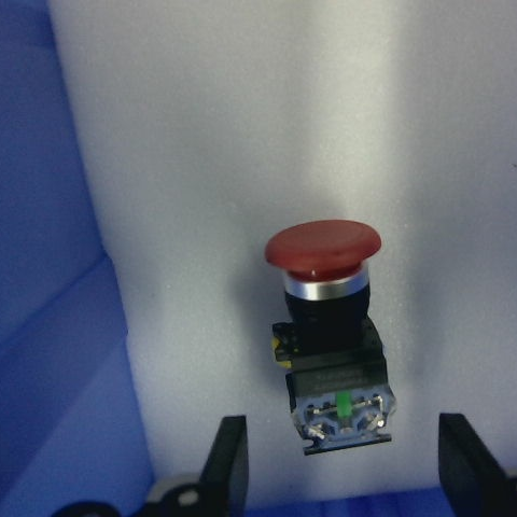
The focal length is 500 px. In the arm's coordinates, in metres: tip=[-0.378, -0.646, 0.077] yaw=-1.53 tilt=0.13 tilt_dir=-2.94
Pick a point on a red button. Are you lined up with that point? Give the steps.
Red button: pixel (318, 250)
Going straight down, the gripper lands at: (337, 410)
Offset right in the picture ~ -0.006 m
Offset up in the picture ~ 0.058 m
Picture right, in the arm's axes = (cos(yaw), sin(yaw)) = (cos(-1.53), sin(-1.53)) = (0.041, -0.999)
Picture up, in the arm's axes = (-sin(yaw), cos(yaw)) = (0.999, 0.041)
Move = offset right * picture right + offset up * picture up = -0.006 * (0.041, -0.999) + 0.058 * (0.999, 0.041) = (0.058, 0.008) m
New position = tip + move = (-0.378, -0.646) + (0.058, 0.008) = (-0.320, -0.638) m
Distance to move = sqrt(0.058**2 + 0.008**2) = 0.059 m
Lined up (within 0.02 m)? 0.059 >= 0.02, so no
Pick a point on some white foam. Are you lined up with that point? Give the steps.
White foam: pixel (236, 121)
Going straight down, the gripper lands at: (337, 410)
Offset right in the picture ~ -0.032 m
Offset up in the picture ~ 0.100 m
Picture right, in the arm's axes = (cos(yaw), sin(yaw)) = (cos(-1.53), sin(-1.53)) = (0.041, -0.999)
Picture up, in the arm's axes = (-sin(yaw), cos(yaw)) = (0.999, 0.041)
Move = offset right * picture right + offset up * picture up = -0.032 * (0.041, -0.999) + 0.100 * (0.999, 0.041) = (0.099, 0.036) m
New position = tip + move = (-0.378, -0.646) + (0.099, 0.036) = (-0.279, -0.610) m
Distance to move = sqrt(0.099**2 + 0.036**2) = 0.105 m
Lined up (within 0.02 m)? 0.105 >= 0.02, so no
